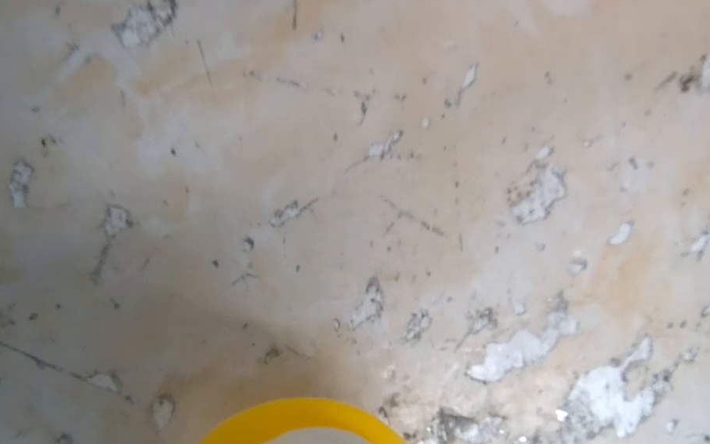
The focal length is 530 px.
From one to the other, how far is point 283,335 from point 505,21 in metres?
0.087

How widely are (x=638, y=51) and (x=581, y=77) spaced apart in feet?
0.050

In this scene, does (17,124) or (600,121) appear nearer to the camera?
(17,124)

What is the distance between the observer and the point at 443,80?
0.432ft

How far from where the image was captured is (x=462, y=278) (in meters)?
0.133

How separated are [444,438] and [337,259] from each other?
52mm

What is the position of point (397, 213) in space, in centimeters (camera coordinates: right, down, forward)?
(1.0, -0.1, 13.0)

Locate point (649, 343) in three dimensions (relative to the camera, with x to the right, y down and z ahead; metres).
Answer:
(0.077, 0.031, 0.141)

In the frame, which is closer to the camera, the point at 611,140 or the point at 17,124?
the point at 17,124

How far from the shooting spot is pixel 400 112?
5.12 inches

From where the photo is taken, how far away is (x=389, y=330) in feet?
0.426

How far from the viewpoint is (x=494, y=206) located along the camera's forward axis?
134mm

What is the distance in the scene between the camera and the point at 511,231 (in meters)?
0.134

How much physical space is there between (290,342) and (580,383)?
0.253 feet

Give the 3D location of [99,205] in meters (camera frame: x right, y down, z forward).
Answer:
(-0.059, -0.003, 0.119)

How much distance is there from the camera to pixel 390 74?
13.0 centimetres

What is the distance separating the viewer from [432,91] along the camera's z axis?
0.131 metres

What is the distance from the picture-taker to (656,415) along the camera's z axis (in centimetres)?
14.1

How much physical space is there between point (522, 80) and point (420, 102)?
25 mm
